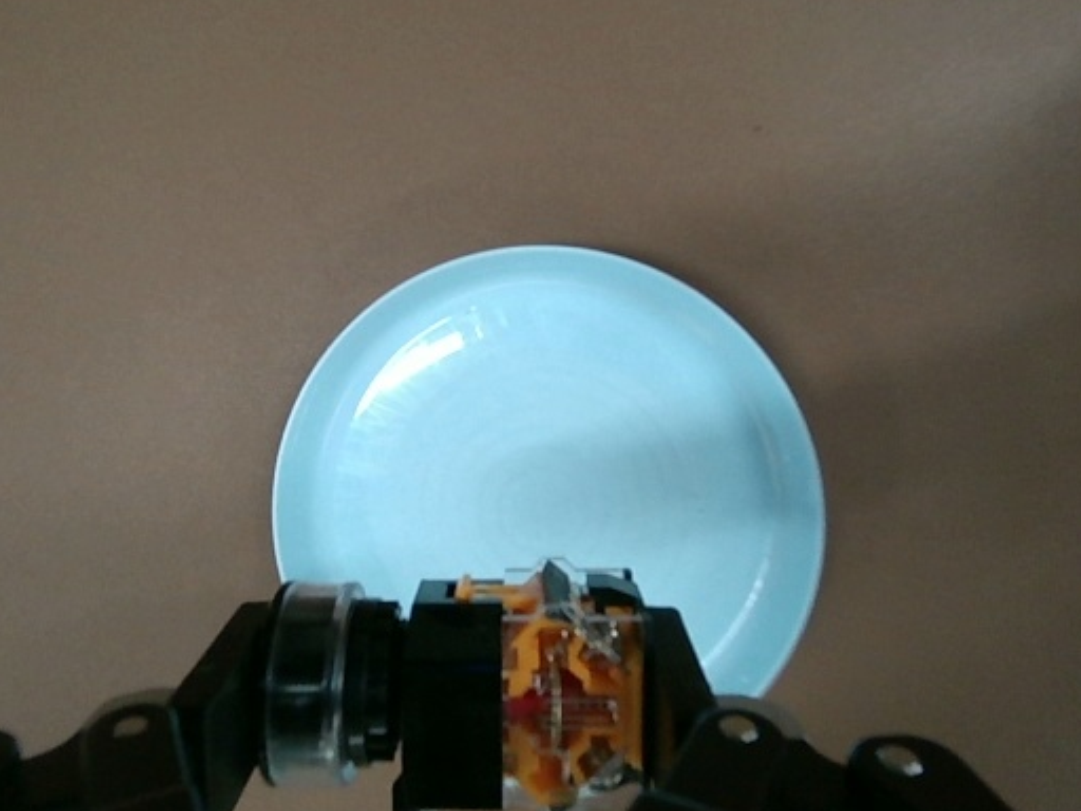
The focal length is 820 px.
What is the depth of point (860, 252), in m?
0.28
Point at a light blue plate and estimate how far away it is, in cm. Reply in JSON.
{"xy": [537, 402], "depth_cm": 28.4}
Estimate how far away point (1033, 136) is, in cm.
27.3
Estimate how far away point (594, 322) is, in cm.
27.9
